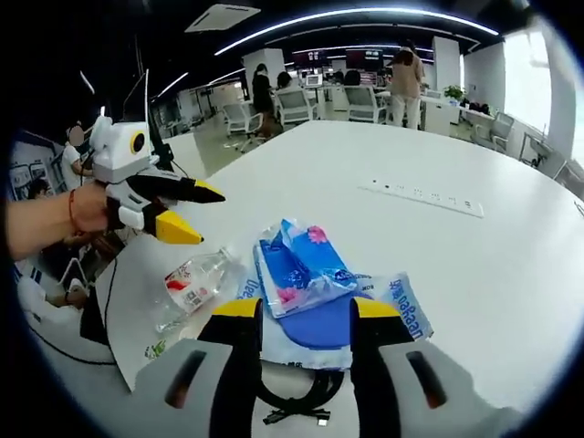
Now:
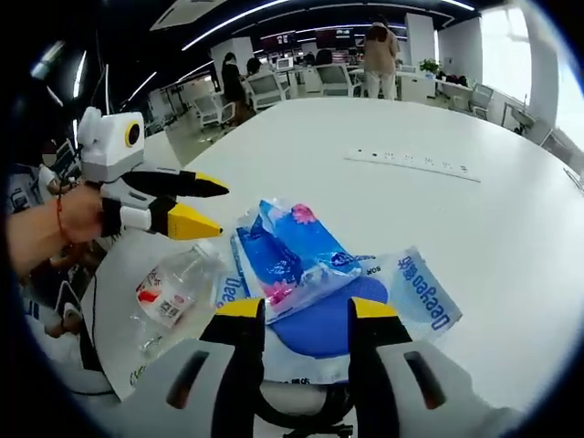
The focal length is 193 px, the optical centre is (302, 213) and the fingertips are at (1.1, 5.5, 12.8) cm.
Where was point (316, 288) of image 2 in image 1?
[318, 294]
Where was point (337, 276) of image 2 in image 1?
[336, 288]
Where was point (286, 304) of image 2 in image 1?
[293, 304]
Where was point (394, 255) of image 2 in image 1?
[387, 277]
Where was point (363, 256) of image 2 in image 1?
[361, 275]
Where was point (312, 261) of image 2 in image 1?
[318, 273]
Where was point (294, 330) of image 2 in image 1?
[298, 326]
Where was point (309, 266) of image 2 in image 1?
[315, 277]
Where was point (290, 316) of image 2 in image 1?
[297, 313]
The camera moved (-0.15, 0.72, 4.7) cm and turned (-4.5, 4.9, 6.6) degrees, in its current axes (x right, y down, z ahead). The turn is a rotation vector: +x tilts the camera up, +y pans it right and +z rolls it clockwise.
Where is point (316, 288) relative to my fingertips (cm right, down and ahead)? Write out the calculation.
In image 1: (318, 294)
Lens distortion: too large to triangulate
Depth by eye ≈ 14.5 cm
Right of the camera ≈ 1.1 cm
Down from the camera ≈ 6.0 cm
From the fingertips = (right, down, depth) − fingertips = (1.1, 6.0, 14.5) − (1.1, 5.5, 12.8) = (0.0, 0.5, 1.7) cm
If I closed now, would that point be between the fingertips? no
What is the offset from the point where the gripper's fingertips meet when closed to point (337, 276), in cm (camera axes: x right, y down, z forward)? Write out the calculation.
In image 1: (336, 288)
Lens distortion: too large to triangulate
Depth by eye ≈ 14.8 cm
Right of the camera ≈ 2.8 cm
Down from the camera ≈ 5.2 cm
From the fingertips = (right, down, depth) − fingertips = (2.8, 5.2, 14.8) − (1.1, 5.5, 12.8) = (1.7, -0.3, 2.0) cm
If I closed now, would that point be between the fingertips? no
